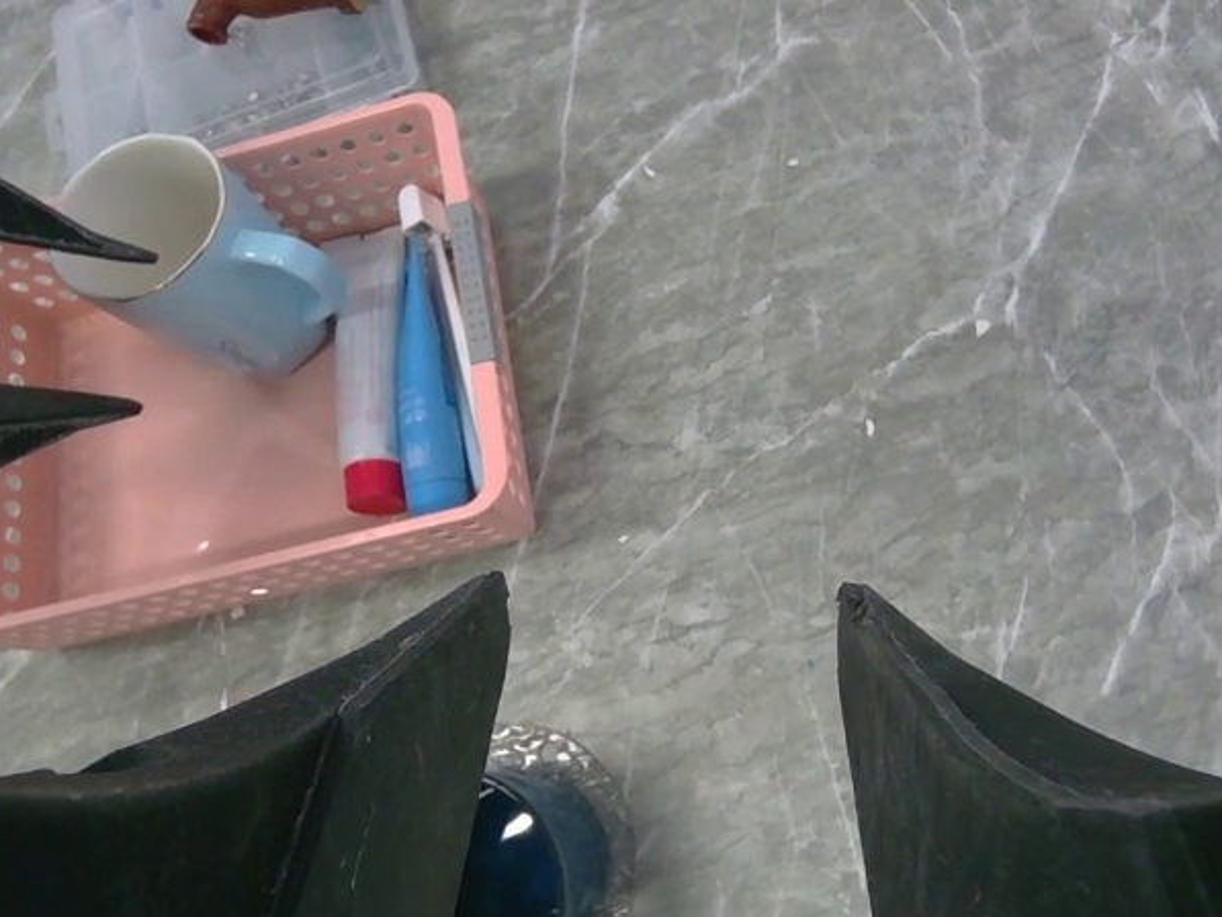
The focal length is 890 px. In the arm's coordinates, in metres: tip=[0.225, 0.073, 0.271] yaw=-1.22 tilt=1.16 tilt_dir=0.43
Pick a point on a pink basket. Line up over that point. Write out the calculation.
Pink basket: at (185, 502)
Going straight down, the gripper lands at: (794, 690)
Gap right in the image ~ -0.317 m
Gap up in the image ~ 0.098 m
Image right, in the arm's axes = (cos(yaw), sin(yaw)) = (cos(-1.22), sin(-1.22)) = (0.344, -0.939)
Image up, in the arm's axes = (-sin(yaw), cos(yaw)) = (0.939, 0.344)
Move = gap right * image right + gap up * image up = -0.317 * (0.344, -0.939) + 0.098 * (0.939, 0.344) = (-0.017, 0.331) m
Target = tip + move = (0.225, 0.073) + (-0.017, 0.331) = (0.208, 0.404) m
Distance to move = sqrt((-0.017)**2 + 0.331**2) = 0.331 m
Lined up before the move (within 0.02 m)? 0.331 >= 0.02, so no
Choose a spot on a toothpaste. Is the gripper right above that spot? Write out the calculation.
Toothpaste: at (424, 389)
Going straight down, the gripper lands at: (794, 690)
Gap right in the image ~ -0.170 m
Gap up in the image ~ 0.140 m
Image right, in the arm's axes = (cos(yaw), sin(yaw)) = (cos(-1.22), sin(-1.22)) = (0.344, -0.939)
Image up, in the arm's axes = (-sin(yaw), cos(yaw)) = (0.939, 0.344)
Move = gap right * image right + gap up * image up = -0.170 * (0.344, -0.939) + 0.140 * (0.939, 0.344) = (0.073, 0.208) m
Target = tip + move = (0.225, 0.073) + (0.073, 0.208) = (0.298, 0.281) m
Distance to move = sqrt(0.073**2 + 0.208**2) = 0.220 m
Lined up (within 0.02 m)? 0.220 >= 0.02, so no
